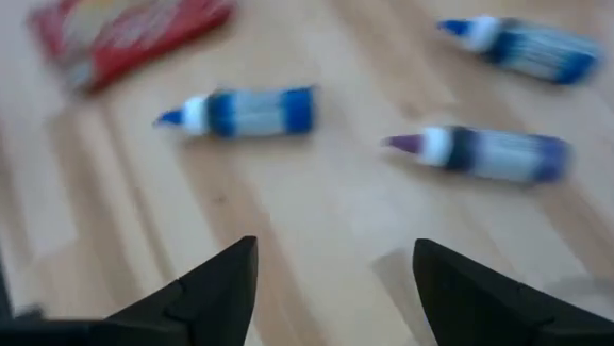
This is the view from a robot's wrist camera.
Query: What is the distance between the camera and the small bottle seen at (530, 48) in centimetres? No need to be exact.
Result: 27 cm.
Query: Length of the small bottle seen at (530, 48) in centimetres? No need to be exact.
Result: 12 cm.
